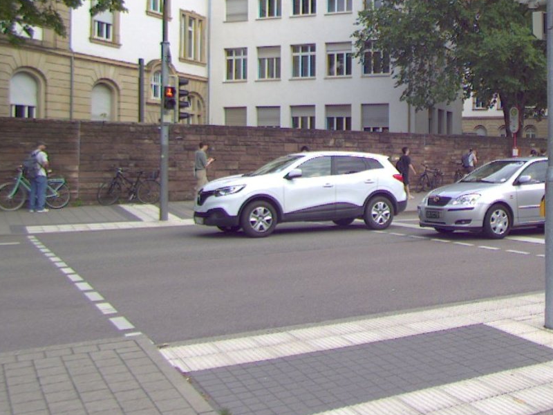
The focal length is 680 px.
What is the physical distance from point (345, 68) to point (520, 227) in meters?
28.0

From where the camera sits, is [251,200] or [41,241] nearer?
[41,241]

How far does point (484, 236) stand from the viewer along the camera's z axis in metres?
11.4

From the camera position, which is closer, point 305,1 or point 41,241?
point 41,241

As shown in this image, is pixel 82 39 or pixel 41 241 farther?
pixel 82 39

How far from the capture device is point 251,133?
22.5 metres

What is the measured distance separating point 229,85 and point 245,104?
5.45 ft

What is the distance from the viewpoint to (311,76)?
130ft

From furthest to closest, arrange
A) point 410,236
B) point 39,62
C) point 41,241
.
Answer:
point 39,62
point 41,241
point 410,236

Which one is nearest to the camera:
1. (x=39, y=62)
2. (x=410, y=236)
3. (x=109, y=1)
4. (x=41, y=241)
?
(x=410, y=236)

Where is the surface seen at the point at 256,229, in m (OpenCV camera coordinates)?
(-0.35, 0.39, 13.26)

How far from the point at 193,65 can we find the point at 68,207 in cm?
2574

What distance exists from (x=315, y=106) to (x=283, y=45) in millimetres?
4124

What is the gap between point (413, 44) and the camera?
101 ft

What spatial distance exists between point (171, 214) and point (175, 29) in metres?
26.0

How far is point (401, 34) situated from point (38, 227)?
16868 mm

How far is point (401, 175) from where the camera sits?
14263mm

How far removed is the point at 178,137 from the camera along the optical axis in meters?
21.3

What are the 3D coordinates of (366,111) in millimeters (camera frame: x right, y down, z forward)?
(5105, -5258, 38311)

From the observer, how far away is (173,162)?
21.3 metres

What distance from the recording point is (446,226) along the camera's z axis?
1293cm

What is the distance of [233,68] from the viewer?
46369 millimetres

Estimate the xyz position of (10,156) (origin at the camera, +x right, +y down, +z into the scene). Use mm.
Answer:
(-6767, -1331, 19107)
